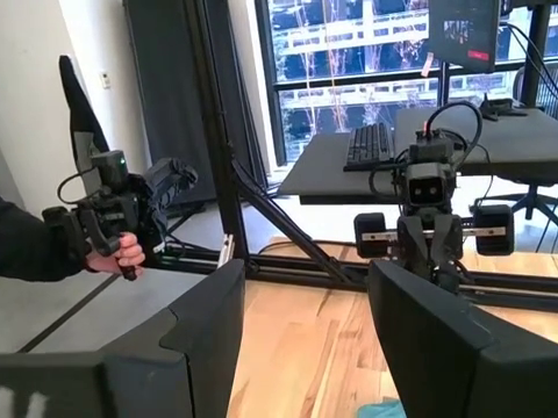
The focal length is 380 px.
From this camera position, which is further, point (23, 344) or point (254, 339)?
point (23, 344)

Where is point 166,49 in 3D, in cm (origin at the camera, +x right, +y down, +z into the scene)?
(-92.0, -131.1, 305.3)

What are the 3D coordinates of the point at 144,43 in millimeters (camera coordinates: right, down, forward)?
(-1100, -1358, 3046)

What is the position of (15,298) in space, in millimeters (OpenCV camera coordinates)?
(-1734, 594, 2432)

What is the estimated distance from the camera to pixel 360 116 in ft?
11.895

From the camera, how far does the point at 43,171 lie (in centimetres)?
326.1

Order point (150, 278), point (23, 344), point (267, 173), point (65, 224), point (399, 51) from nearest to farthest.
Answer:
point (65, 224) → point (23, 344) → point (150, 278) → point (399, 51) → point (267, 173)

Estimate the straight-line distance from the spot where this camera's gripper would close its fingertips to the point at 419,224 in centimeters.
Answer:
39.3

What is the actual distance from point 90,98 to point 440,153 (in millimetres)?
2969

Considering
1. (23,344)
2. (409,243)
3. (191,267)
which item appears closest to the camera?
(409,243)

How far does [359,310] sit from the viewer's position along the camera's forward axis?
68.3 centimetres

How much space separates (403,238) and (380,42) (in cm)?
331.1

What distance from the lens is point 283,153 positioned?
4045 mm

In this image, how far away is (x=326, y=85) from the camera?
3632 millimetres

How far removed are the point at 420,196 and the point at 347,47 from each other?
3324 millimetres

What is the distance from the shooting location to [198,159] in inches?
129.19

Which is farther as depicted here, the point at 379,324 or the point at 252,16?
the point at 252,16

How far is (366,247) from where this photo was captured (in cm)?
51.1

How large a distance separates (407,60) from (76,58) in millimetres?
2693

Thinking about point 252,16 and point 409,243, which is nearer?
point 409,243

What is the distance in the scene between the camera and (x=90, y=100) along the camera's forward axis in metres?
2.841

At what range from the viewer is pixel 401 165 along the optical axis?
52.9 centimetres

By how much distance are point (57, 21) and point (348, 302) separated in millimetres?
2969

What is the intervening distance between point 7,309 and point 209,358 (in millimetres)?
2894

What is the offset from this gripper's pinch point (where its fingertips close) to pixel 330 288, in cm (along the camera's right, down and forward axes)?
(9.4, 14.1, 64.4)

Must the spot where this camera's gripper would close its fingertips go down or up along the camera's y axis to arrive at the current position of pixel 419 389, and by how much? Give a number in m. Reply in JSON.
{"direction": "down", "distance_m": 0.019}

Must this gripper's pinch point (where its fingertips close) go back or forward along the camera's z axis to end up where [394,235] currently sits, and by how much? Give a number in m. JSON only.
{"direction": "forward", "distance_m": 0.391}
